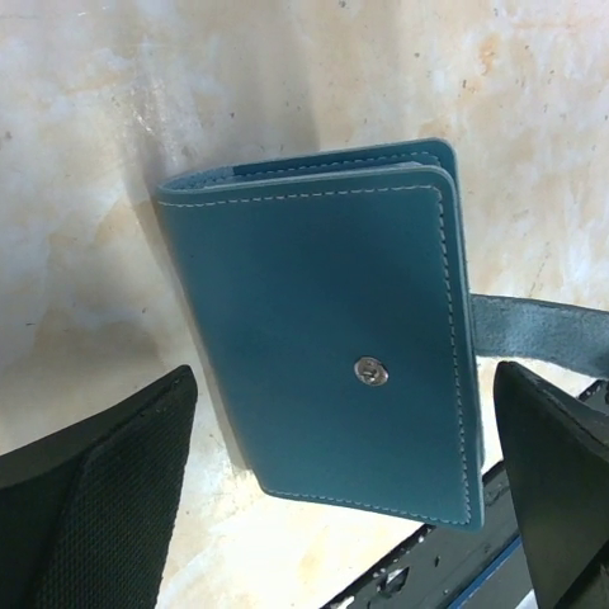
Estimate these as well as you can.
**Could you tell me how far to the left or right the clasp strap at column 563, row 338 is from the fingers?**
right by 5.2 cm

